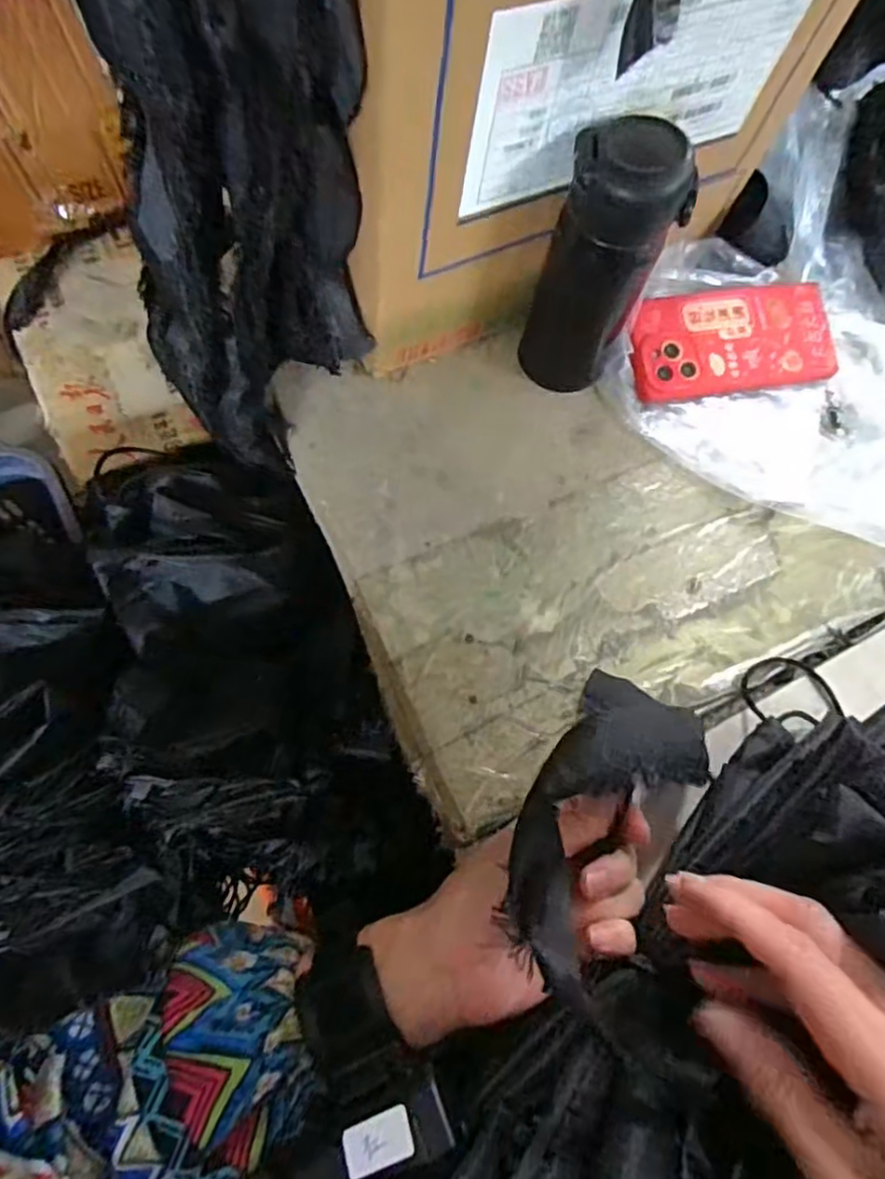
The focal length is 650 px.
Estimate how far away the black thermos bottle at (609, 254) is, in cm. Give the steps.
Endpoints: (651, 116), (574, 392)
Real size ≈ 18.0 cm
Size in the image = √((651 - 574)² + (392 - 116)²) = 287 px
Distance = focal length × real size / size in the image = 650 × 18.0 / 287 = 40.8 cm
